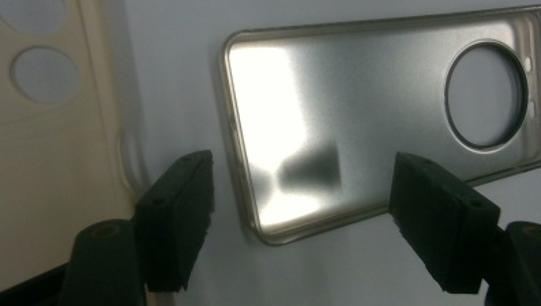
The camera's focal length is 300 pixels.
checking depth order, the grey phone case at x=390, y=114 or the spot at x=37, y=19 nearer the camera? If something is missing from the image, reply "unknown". The spot at x=37, y=19
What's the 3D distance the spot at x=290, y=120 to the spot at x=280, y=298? 0.076 meters
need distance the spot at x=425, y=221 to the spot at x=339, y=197 0.054 meters
